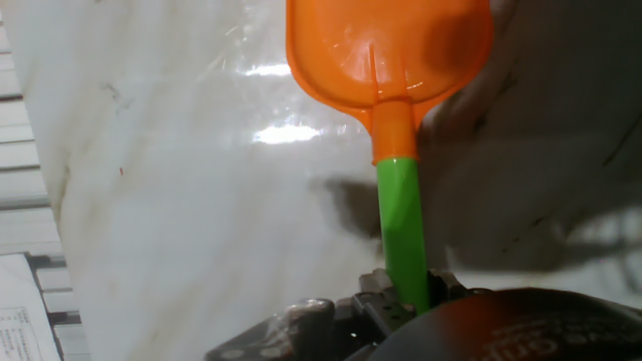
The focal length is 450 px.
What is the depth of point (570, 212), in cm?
29.3
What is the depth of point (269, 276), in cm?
31.6
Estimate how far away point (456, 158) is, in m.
0.29
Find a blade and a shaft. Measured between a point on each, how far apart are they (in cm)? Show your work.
Blade: pixel (389, 50), depth ≈ 19.2 cm
Shaft: pixel (403, 231), depth ≈ 18.0 cm
Offset across the image ≈ 7.5 cm
Depth offset = 19.2 − 18.0 = 1.2 cm
Total distance = √(offset across the image² + depth offset²) = √(7.5² + 1.2²) = 7.6 cm
